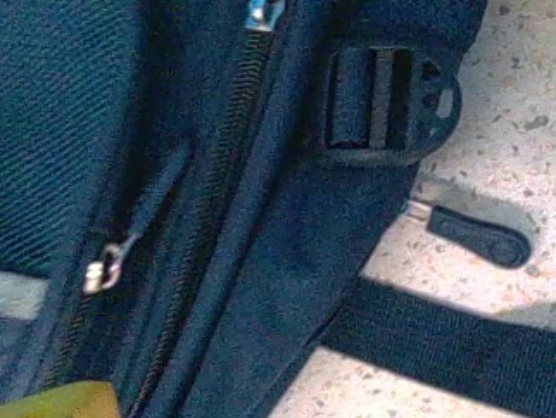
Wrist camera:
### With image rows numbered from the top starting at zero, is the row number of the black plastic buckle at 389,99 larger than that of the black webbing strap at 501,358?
No

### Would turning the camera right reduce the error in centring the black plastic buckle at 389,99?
Yes

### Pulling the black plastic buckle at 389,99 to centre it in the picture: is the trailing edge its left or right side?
Right

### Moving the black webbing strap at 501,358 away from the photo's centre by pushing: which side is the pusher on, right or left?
Left

